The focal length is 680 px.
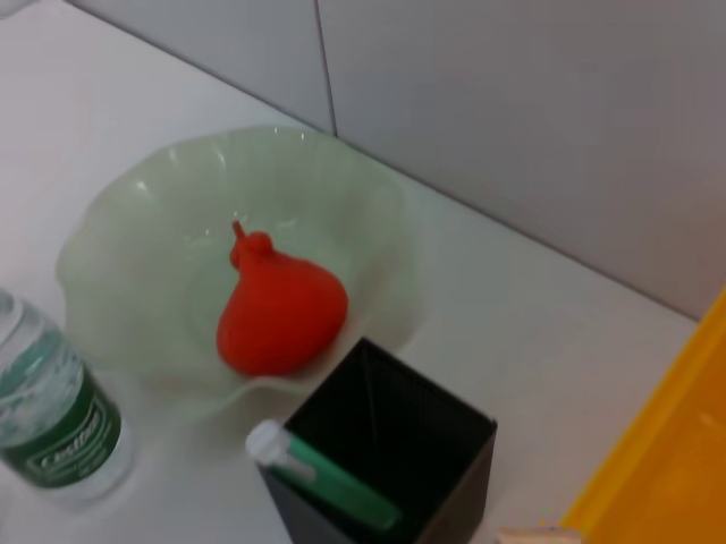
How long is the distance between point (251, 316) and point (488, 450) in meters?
0.157

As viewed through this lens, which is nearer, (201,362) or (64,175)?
(201,362)

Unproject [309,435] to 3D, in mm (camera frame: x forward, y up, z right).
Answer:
(303, -72, -27)

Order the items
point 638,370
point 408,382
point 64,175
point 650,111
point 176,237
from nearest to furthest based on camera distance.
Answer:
point 408,382
point 650,111
point 638,370
point 176,237
point 64,175

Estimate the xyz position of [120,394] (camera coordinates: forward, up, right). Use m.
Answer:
(0.424, -0.075, -0.153)

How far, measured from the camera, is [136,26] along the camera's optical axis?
0.657 m

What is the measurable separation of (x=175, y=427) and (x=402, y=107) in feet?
0.847

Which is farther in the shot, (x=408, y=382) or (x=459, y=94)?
(x=459, y=94)

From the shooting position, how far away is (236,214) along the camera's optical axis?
0.492 meters

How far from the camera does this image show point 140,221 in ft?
1.513

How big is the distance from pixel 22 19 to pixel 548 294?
0.592m

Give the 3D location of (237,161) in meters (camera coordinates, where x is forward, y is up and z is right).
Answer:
(0.484, 0.079, -0.094)

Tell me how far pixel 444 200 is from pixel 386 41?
4.81 inches

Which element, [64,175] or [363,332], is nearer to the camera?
[363,332]

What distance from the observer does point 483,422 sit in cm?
27.8

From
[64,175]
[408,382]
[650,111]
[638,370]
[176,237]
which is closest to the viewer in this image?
[408,382]

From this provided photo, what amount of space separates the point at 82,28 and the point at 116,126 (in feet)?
0.534

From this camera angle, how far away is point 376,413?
1.119 ft

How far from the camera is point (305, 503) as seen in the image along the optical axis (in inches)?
10.58

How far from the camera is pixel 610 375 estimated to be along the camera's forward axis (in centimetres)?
41.2

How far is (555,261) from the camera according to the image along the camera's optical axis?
466 millimetres

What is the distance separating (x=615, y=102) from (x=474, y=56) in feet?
0.287

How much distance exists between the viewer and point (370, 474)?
0.365 meters
